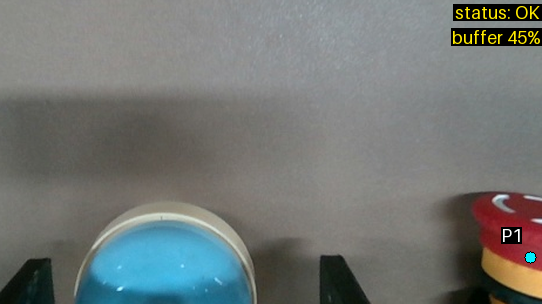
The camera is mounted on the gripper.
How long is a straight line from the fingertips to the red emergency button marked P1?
4.3 inches

